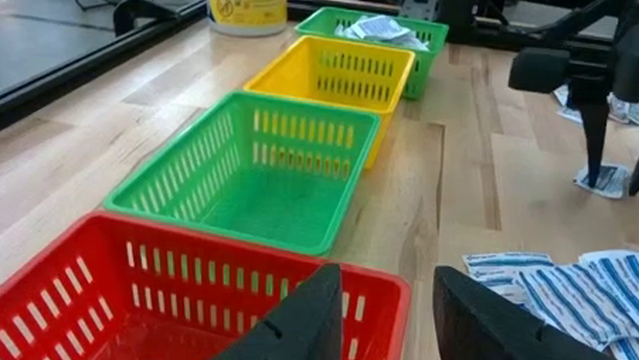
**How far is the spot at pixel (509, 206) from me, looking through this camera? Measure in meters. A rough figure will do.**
Looks like 0.37 m.

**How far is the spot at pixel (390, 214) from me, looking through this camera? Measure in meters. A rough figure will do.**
Looks like 0.36 m.

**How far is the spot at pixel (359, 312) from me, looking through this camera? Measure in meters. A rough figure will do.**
Looks like 0.22 m.

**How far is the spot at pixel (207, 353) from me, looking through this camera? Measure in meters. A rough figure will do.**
Looks like 0.25 m.

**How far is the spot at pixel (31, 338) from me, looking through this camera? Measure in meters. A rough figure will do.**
Looks like 0.22 m.

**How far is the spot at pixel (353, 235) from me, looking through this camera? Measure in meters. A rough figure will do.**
Looks like 0.34 m.

